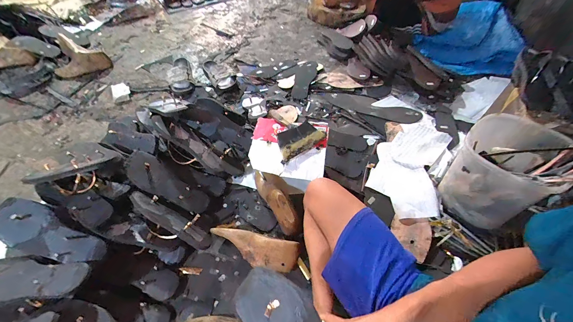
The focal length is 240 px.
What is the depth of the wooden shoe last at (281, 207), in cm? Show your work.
Endpoints: (257, 170), (298, 235)
Real size ≈ 22.0 cm
Size in the image = sqrt((298 - 257)^2 + (235 - 170)^2) = 77 px
Distance from the camera = focal length * real size / size in the image = 240 * 22.0 / 77 = 68.6 cm
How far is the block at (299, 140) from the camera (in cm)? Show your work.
Endpoints: (281, 160), (327, 135)
Real size ≈ 15.5 cm
Size in the image = sqrt((327 - 281)^2 + (160 - 135)^2) = 52 px
Distance from the camera = focal length * real size / size in the image = 240 * 15.5 / 52 = 71.5 cm
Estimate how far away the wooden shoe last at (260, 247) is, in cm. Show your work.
Endpoints: (210, 231), (299, 252)
Real size ≈ 23.3 cm
Size in the image = sqrt((299 - 210)^2 + (252 - 231)^2) = 91 px
Distance from the camera = focal length * real size / size in the image = 240 * 23.3 / 91 = 61.5 cm
